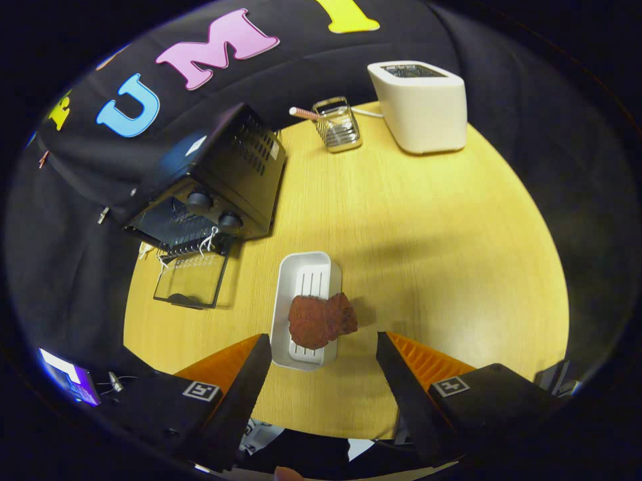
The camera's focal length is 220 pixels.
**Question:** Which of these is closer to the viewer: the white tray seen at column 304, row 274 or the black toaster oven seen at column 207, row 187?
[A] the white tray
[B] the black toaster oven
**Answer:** B

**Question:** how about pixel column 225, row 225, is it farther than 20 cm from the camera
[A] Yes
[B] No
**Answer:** A

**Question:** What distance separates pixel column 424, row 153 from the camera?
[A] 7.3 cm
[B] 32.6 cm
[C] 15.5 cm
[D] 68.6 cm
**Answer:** B

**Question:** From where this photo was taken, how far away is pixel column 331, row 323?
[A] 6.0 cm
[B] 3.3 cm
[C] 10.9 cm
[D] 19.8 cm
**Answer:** D

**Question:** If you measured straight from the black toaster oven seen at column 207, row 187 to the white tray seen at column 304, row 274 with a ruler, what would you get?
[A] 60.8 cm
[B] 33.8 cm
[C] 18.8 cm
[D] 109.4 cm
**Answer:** C

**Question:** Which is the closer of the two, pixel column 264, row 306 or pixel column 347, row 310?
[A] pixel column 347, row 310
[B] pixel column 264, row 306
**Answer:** A

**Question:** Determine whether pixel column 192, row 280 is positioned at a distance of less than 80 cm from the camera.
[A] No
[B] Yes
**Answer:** B

